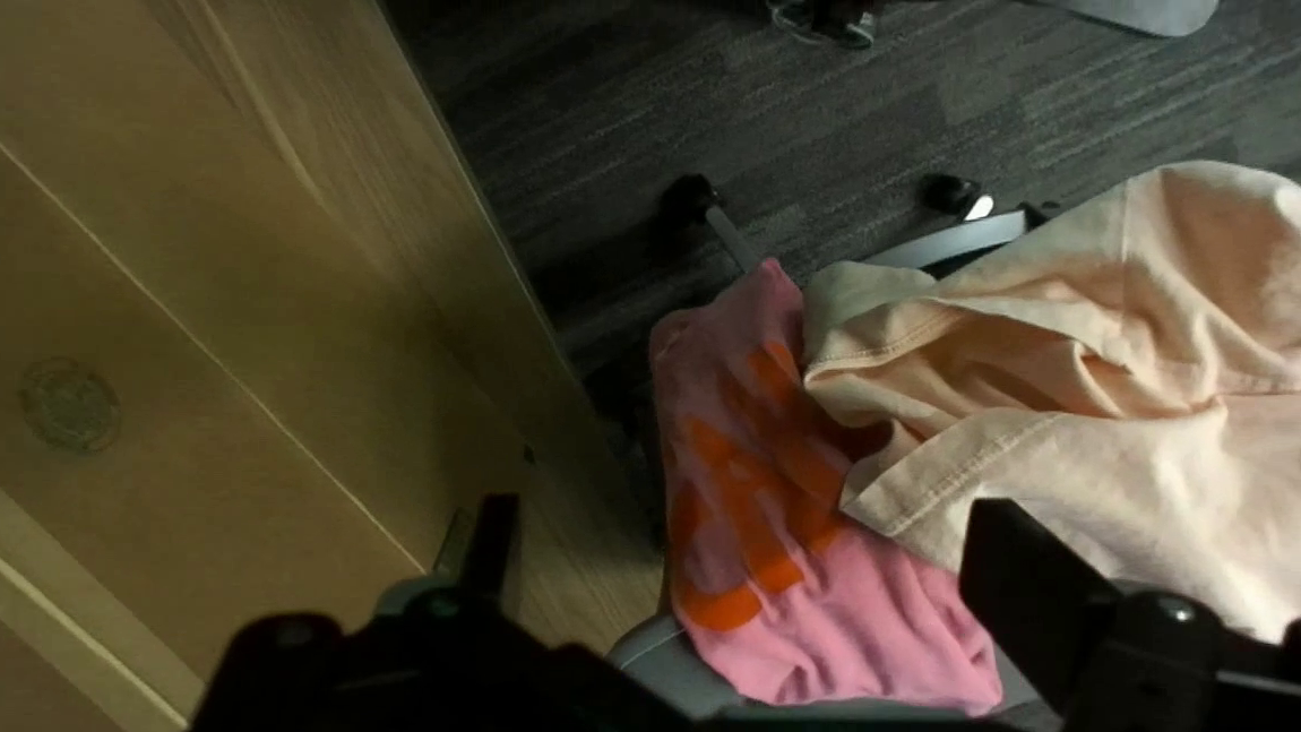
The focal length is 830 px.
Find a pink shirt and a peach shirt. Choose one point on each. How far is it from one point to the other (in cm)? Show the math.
Pink shirt: pixel (856, 622), depth ~ 33.0 cm
Peach shirt: pixel (1139, 375), depth ~ 28.6 cm
Offset across the image ~ 12.8 cm
Depth offset = 33.0 - 28.6 = 4.4 cm
Straight-line distance = sqrt(offset across the image**2 + depth offset**2) = sqrt(12.8**2 + 4.4**2) = 13.5 cm
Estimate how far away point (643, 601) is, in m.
0.77
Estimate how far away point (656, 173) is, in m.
1.35
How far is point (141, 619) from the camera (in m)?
0.46
